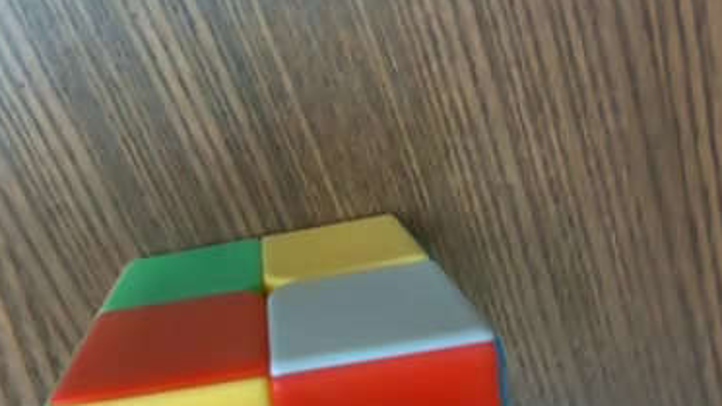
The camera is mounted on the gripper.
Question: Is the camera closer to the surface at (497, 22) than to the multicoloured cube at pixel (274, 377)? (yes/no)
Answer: no

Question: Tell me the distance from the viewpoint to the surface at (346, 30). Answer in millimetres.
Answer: Its depth is about 109 millimetres.

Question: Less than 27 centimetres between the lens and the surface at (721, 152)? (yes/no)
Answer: yes

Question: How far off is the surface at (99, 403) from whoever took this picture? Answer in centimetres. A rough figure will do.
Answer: Somewhere near 6 centimetres.

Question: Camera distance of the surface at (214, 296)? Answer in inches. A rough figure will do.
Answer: About 3 inches.

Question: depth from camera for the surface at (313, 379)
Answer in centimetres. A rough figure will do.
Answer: That's 7 centimetres.

